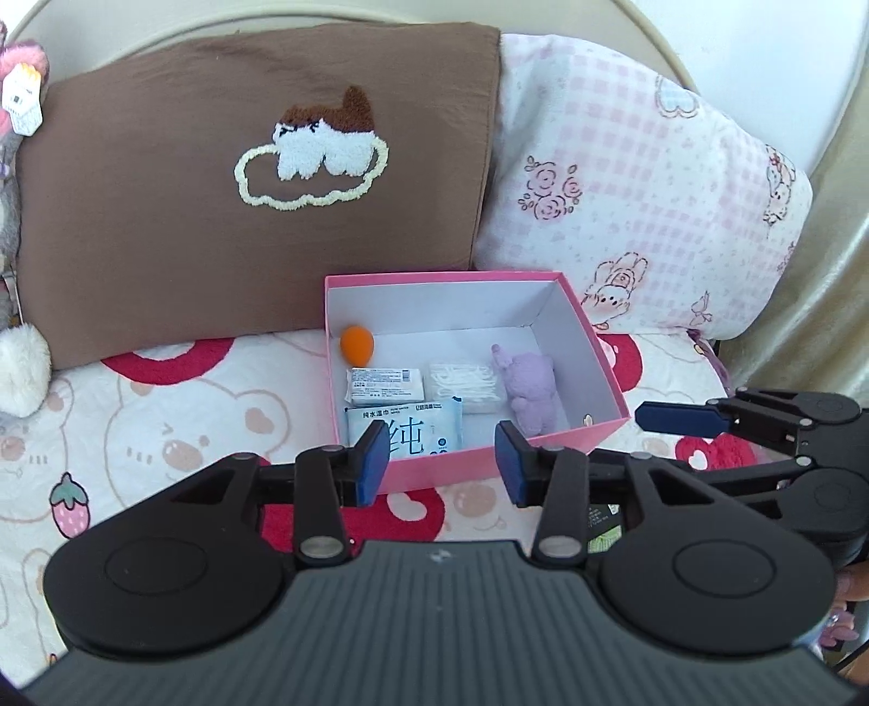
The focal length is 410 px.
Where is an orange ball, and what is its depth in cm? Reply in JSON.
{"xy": [357, 341], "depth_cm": 45.9}
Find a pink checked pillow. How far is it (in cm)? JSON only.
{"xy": [671, 219], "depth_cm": 47.6}
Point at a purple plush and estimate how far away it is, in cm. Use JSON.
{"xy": [529, 376], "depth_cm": 46.1}
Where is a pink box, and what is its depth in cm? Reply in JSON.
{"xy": [421, 317], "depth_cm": 50.0}
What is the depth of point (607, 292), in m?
0.539
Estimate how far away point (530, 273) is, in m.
0.478
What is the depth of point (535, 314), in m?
0.545
